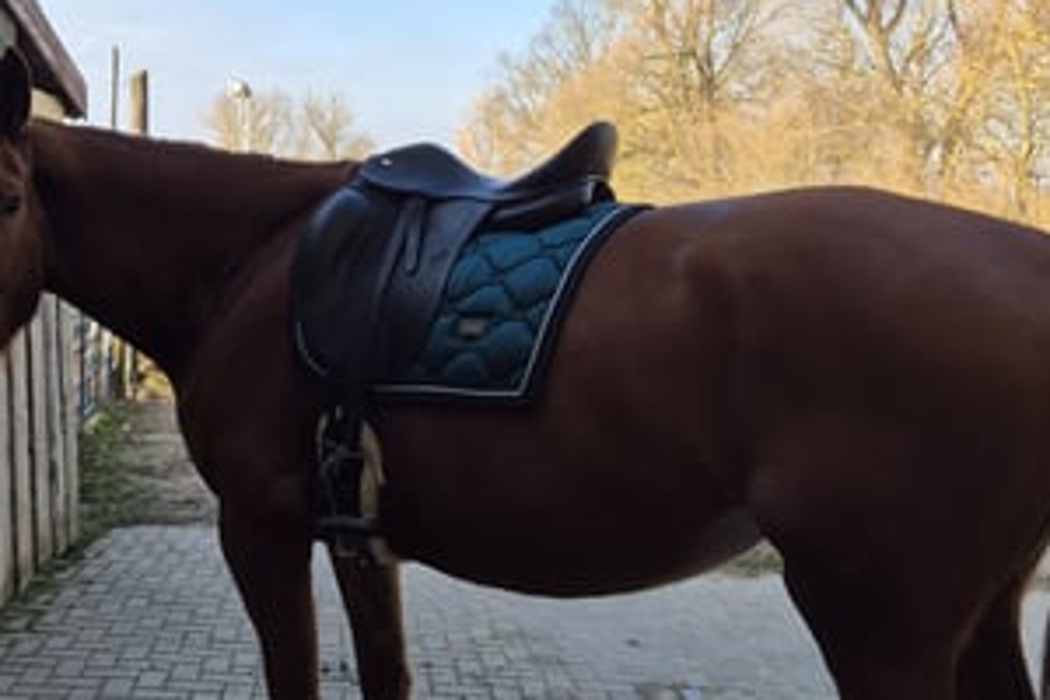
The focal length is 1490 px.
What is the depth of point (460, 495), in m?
2.474
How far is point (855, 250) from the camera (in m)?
2.239
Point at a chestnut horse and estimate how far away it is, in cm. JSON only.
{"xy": [610, 491], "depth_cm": 236.9}
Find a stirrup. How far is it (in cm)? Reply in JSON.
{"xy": [348, 488], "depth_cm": 258.5}
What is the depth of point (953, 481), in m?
2.136
